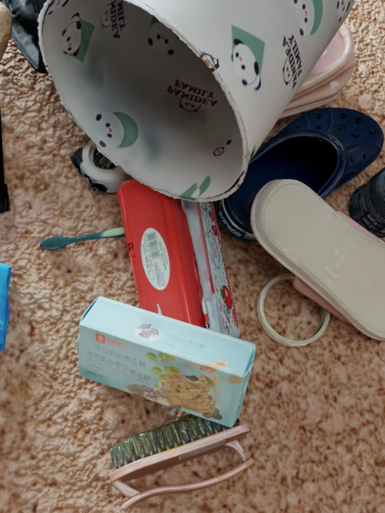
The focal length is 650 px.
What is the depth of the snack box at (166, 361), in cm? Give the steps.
Edge pixels: (78, 330), (247, 387)
Real size across the line of sight ~ 17.9 cm
Apparent size = sqrt((247 - 78)**2 + (387 - 330)**2) = 178 px
Depth = focal length * real size / apparent size = 650 * 17.9 / 178 = 65.4 cm
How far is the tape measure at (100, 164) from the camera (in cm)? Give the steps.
Edge pixels: (76, 150), (117, 190)
Real size across the line of sight ~ 6.6 cm
Apparent size = sqrt((117 - 76)**2 + (190 - 150)**2) = 57 px
Depth = focal length * real size / apparent size = 650 * 6.6 / 57 = 75.3 cm
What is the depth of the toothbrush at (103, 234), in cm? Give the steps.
Edge pixels: (39, 246), (124, 229)
Real size across the line of sight ~ 9.9 cm
Apparent size = sqrt((124 - 39)**2 + (246 - 229)**2) = 87 px
Depth = focal length * real size / apparent size = 650 * 9.9 / 87 = 74.0 cm
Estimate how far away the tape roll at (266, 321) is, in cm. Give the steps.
Edge pixels: (264, 286), (317, 339)
Real size across the line of sight ~ 8.8 cm
Apparent size = sqrt((317 - 264)**2 + (339 - 286)**2) = 75 px
Depth = focal length * real size / apparent size = 650 * 8.8 / 75 = 76.3 cm
